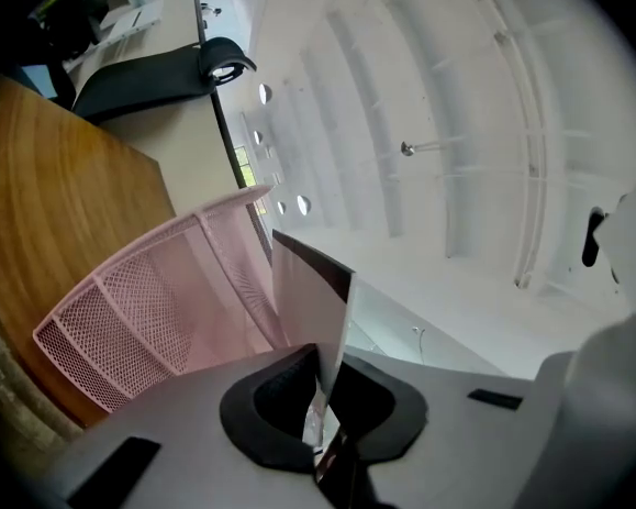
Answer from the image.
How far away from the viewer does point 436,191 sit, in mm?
I'd estimate 2109 mm.
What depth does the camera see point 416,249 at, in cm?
Point 416,249 sits about 286.5 cm away.
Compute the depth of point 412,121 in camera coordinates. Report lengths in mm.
Estimated at 2097 mm.
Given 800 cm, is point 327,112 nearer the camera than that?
Yes.
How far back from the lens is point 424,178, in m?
Its depth is about 2.374 m.
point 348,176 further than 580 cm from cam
No.
